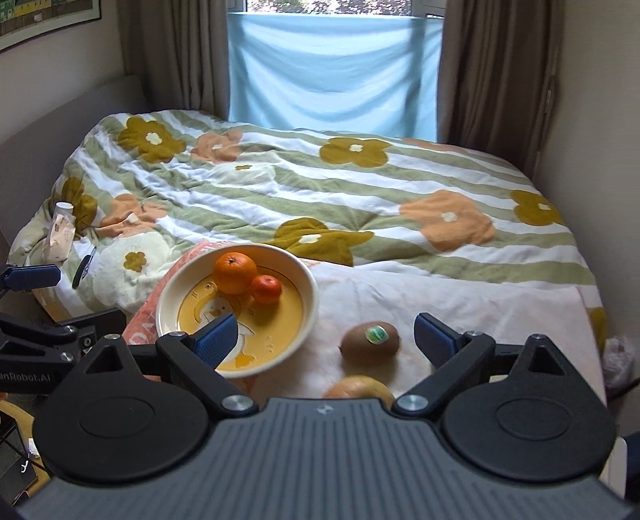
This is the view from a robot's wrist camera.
The kiwi at column 374, row 342, length end to end?
A) 10.5 cm
B) 2.4 cm
C) 6.4 cm
D) 4.0 cm
C)
Could you tell me how far apart the kiwi at column 374, row 342 and the bowl at column 281, row 325 really are?
A) 11.3 cm
B) 89.5 cm
C) 44.9 cm
D) 22.5 cm
A)
